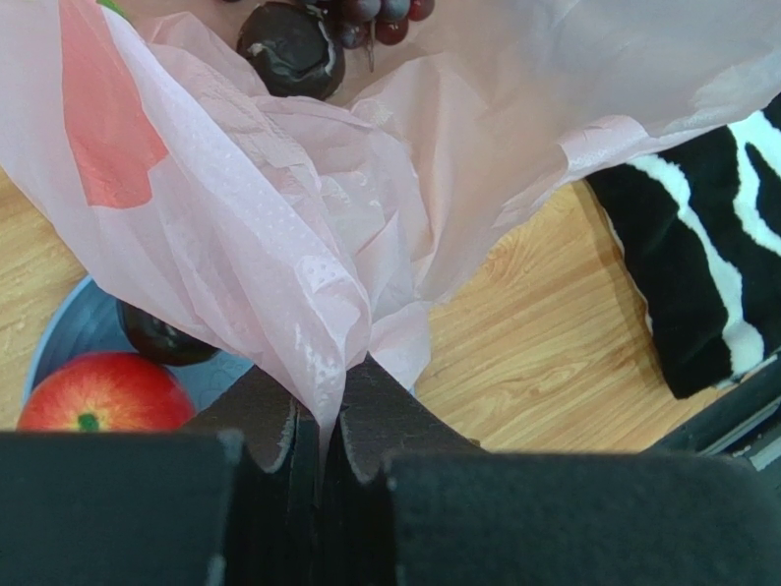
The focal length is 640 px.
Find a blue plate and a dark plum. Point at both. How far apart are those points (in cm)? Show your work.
Blue plate: pixel (62, 328), depth ~ 31.3 cm
Dark plum: pixel (287, 49), depth ~ 31.9 cm
Difference across the image ~ 17.8 cm
Depth difference = 31.9 - 31.3 = 0.6 cm
Total distance = sqrt(difference across the image**2 + depth difference**2) = sqrt(17.8**2 + 0.6**2) = 17.8 cm
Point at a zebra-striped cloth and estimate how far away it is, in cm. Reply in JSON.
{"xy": [778, 232], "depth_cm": 42.0}
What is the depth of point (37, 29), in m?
0.122
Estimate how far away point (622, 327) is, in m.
0.419
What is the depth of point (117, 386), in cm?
27.2
